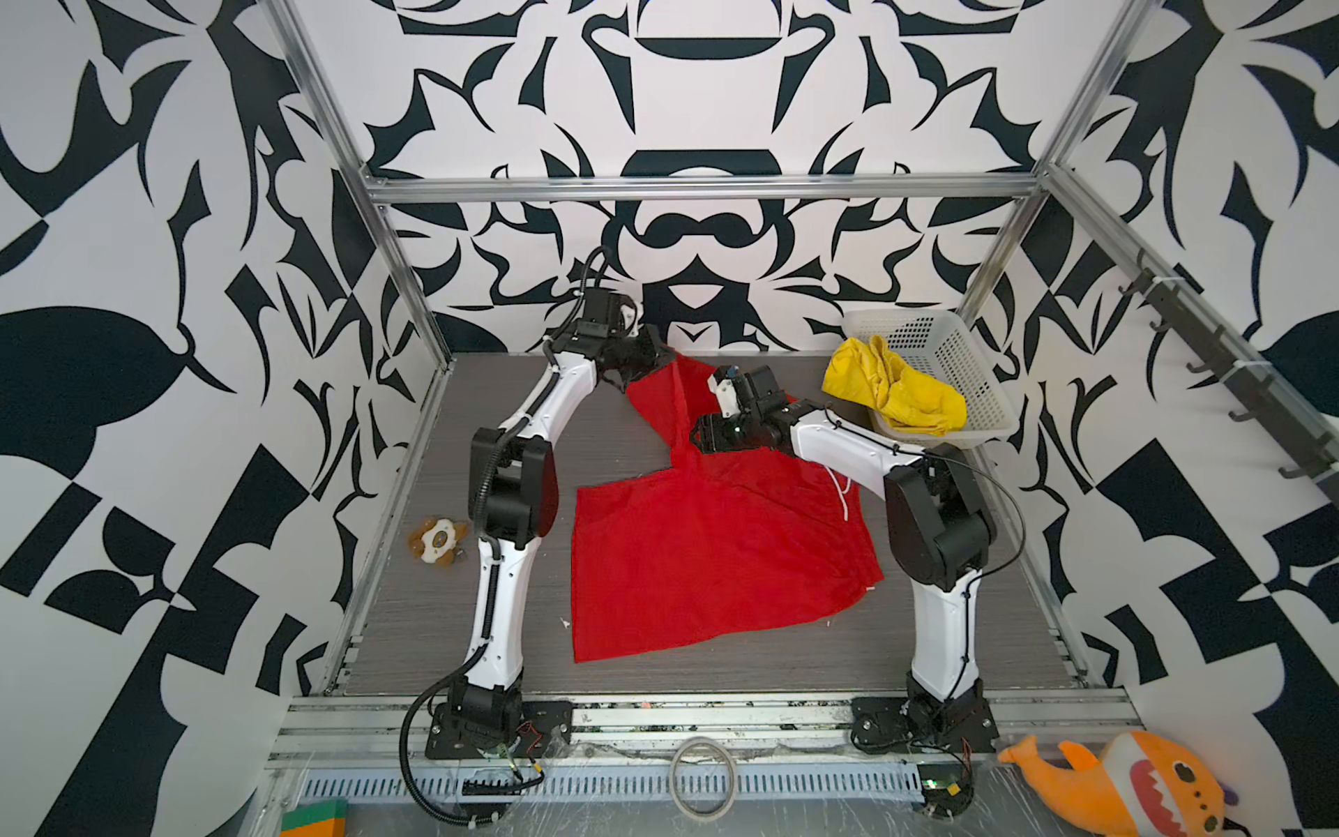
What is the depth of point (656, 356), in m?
0.90
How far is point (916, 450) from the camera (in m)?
0.59
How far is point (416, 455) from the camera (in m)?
1.11
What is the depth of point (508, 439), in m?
0.63
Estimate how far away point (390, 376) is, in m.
1.08
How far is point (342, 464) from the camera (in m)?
0.91
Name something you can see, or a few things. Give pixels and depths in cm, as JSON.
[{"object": "brown white paw toy", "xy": [439, 541], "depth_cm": 90.5}, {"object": "aluminium frame crossbar", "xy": [968, 182], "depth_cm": 113.0}]
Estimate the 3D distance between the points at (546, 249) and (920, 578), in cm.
88.7
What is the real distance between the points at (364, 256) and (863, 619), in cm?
111.2
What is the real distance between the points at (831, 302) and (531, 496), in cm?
85.7
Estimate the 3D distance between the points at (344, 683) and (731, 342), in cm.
98.0
